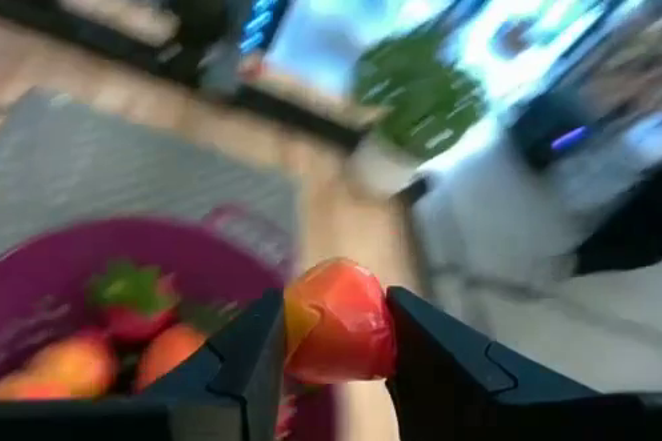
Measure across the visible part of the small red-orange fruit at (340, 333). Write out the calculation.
Real size ≈ 2.8 cm
Opposite edges: (339, 259), (341, 381)
Apparent size = sqrt((341 - 339)^2 + (381 - 259)^2) = 122 px
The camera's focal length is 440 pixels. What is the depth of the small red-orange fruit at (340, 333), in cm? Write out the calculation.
Depth = focal length * real size / apparent size = 440 * 2.8 / 122 = 10.1 cm
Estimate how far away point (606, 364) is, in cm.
231.6
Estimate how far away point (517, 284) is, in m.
2.418
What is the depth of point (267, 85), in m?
0.698
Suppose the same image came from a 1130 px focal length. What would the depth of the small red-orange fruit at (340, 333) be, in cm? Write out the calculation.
Depth = focal length * real size / apparent size = 1130 * 2.8 / 122 = 25.9 cm
